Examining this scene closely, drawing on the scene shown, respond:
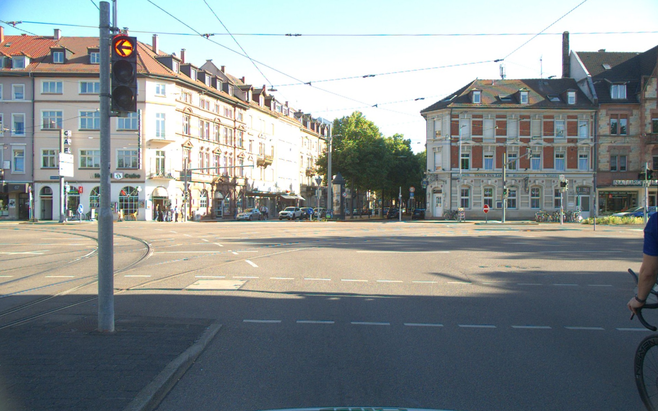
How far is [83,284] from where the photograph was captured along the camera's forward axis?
31.7 ft

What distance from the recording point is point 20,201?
5756 centimetres

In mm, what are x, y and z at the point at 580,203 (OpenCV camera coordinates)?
(25889, 154, 58324)

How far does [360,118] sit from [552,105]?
22971mm

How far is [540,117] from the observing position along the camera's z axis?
58111 mm

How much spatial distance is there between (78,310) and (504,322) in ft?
18.5

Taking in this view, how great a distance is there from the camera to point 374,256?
15353 mm

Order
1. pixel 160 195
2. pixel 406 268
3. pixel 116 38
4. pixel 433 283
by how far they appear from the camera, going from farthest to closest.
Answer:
pixel 160 195, pixel 406 268, pixel 433 283, pixel 116 38

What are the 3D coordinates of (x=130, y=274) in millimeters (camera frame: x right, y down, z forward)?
(-4028, 1353, 10929)

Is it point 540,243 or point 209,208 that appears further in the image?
point 209,208

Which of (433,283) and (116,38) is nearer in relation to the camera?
(116,38)

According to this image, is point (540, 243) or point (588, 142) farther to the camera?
point (588, 142)

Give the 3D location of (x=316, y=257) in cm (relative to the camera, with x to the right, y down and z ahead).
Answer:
(-49, 141, 1488)

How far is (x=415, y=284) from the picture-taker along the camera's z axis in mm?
10363

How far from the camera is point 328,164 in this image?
203ft

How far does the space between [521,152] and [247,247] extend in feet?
153

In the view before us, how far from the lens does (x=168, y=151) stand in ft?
192

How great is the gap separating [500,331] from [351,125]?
62.5 metres

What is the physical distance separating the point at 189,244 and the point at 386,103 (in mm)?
10005

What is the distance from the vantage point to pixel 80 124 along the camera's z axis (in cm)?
5713

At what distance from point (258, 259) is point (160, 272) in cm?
325

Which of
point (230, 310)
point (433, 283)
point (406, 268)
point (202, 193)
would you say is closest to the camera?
point (230, 310)

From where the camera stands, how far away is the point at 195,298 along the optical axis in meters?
8.21
